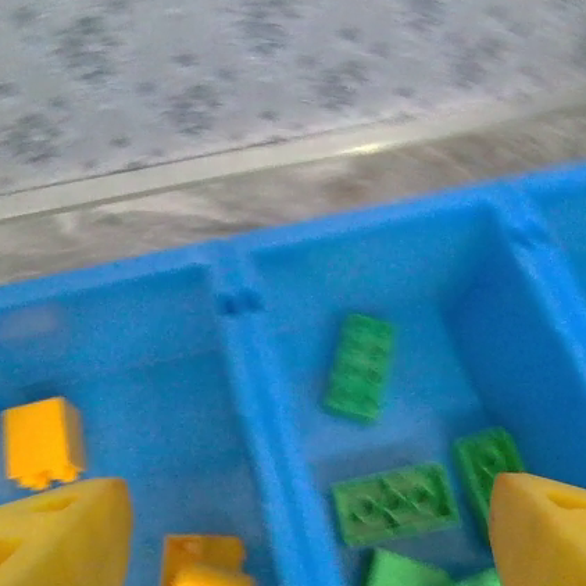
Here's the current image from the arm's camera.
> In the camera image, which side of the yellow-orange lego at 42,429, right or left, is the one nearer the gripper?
right
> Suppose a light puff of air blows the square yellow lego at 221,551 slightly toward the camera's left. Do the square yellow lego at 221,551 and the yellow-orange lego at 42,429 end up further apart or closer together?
closer together
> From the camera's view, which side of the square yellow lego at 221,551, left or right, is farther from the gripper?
left
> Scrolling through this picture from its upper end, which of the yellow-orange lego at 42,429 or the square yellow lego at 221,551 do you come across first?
the yellow-orange lego
